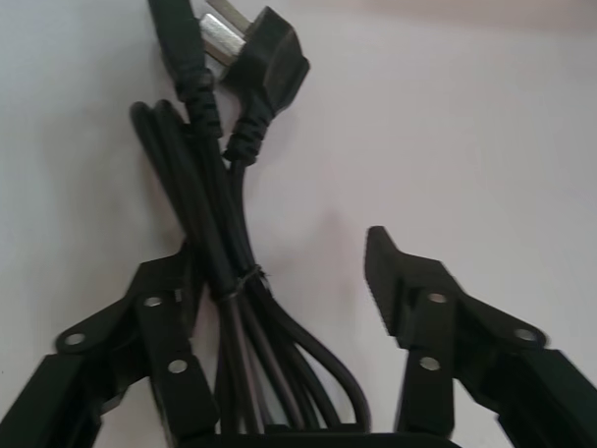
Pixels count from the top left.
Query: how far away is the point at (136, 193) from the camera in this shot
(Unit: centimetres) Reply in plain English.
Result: Roughly 16.8 centimeters.
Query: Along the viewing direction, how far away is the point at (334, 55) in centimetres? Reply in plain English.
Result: That's 20.3 centimeters.
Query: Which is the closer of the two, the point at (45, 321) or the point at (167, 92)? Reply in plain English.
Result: The point at (45, 321), I think.
